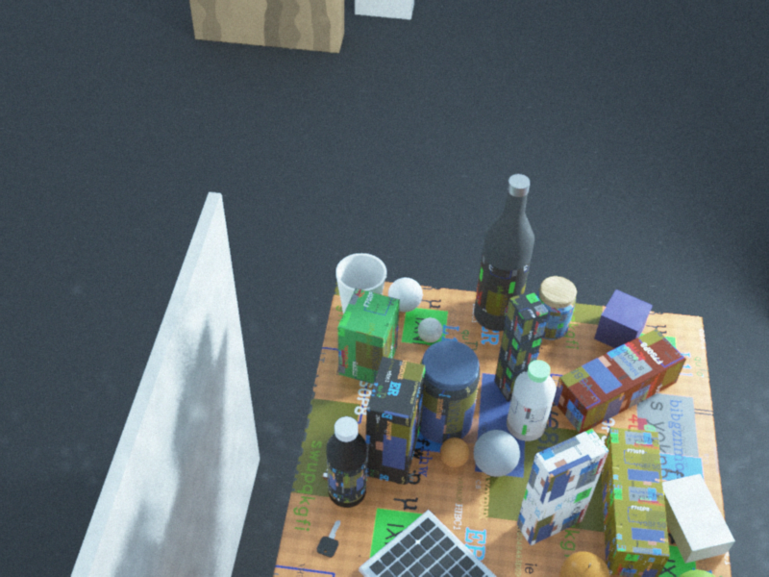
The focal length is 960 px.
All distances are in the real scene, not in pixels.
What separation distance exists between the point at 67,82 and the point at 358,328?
2034 millimetres

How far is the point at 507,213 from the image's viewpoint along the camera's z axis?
1.42 meters

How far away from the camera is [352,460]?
1.28 meters

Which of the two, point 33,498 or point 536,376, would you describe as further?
point 33,498

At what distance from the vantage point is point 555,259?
8.576 ft

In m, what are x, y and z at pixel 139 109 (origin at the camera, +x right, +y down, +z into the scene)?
(-0.760, -0.557, 2.989)

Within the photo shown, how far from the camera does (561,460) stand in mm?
1214

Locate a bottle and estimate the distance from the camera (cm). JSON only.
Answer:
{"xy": [346, 464], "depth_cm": 128.4}

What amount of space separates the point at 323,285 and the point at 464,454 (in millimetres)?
1197

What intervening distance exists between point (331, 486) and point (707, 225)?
5.721 feet

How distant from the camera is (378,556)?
4.305 feet

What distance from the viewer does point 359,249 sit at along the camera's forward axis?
2.62 m

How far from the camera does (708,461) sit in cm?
143.8

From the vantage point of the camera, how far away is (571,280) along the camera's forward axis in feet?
8.42

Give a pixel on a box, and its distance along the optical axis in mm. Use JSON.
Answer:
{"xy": [560, 486], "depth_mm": 1234}

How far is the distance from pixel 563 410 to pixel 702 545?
284 mm

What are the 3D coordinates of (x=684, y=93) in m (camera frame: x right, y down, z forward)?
(0.969, -0.628, 3.102)

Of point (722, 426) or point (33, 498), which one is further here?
point (722, 426)

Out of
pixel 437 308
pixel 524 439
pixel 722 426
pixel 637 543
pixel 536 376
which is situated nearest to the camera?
pixel 637 543
